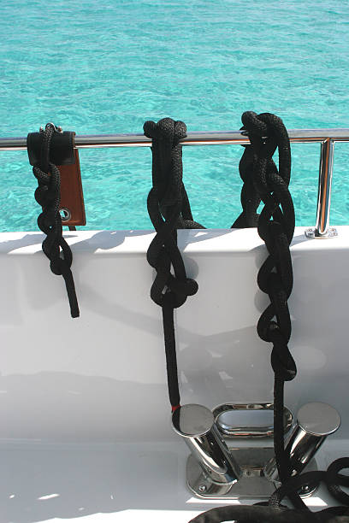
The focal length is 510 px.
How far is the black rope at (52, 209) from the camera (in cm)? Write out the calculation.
Opposite edges: (52, 123), (71, 316)
Physical span ≈ 33.6 cm
Span in pixels = √((71 − 52)² + (316 − 123)²) = 194 px
Distance = focal length × physical span ÷ span in pixels = 510 × 33.6 ÷ 194 = 88.3 cm
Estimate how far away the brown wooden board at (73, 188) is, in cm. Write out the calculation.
Opposite edges: (75, 148), (83, 225)
Physical span ≈ 15.1 cm
Span in pixels = √((83 − 75)² + (225 − 148)²) = 77 px
Distance = focal length × physical span ÷ span in pixels = 510 × 15.1 ÷ 77 = 100.0 cm
